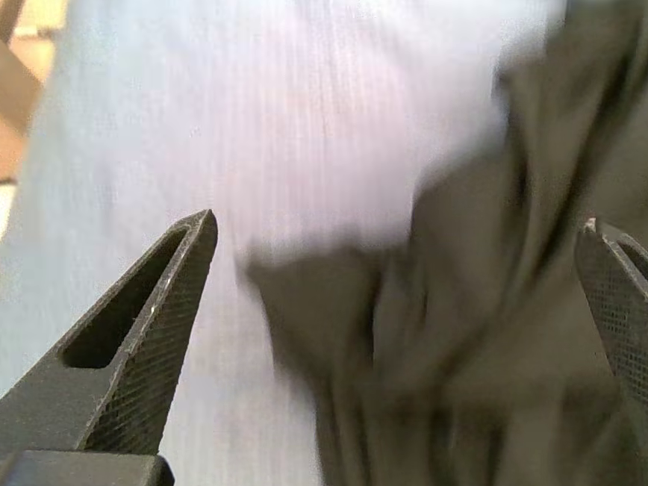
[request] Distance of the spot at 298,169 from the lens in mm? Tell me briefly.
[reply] 251 mm or so.
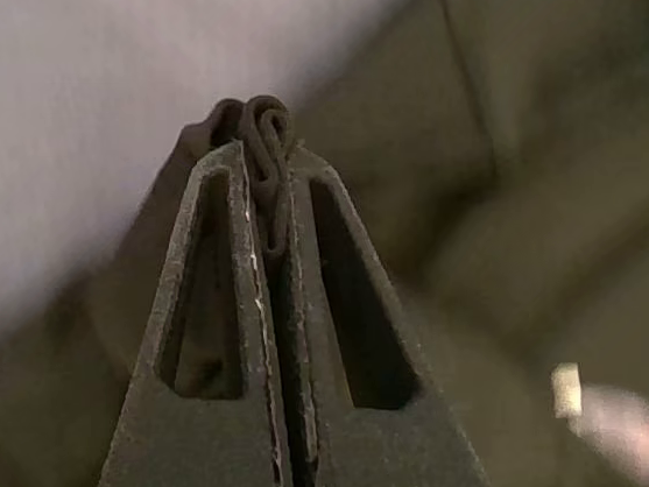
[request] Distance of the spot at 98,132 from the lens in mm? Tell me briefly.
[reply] 213 mm or so.
